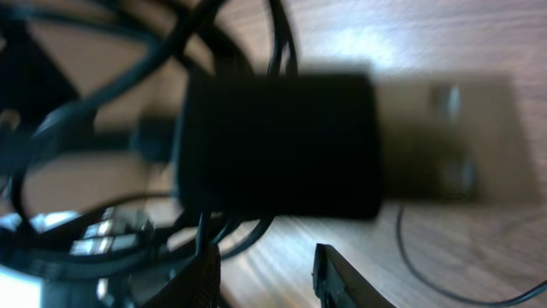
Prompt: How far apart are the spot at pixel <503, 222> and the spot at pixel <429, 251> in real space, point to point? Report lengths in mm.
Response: I'd say 61 millimeters.

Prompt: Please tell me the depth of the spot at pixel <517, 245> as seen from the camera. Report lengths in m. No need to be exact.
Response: Roughly 0.20 meters.

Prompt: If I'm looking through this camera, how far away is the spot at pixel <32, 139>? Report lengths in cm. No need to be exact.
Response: It's about 12 centimeters away.

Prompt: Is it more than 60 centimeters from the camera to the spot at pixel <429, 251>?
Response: No

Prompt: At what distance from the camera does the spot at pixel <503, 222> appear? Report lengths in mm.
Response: 202 millimeters or so.

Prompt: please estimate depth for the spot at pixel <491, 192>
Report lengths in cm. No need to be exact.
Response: Looks like 21 centimeters.

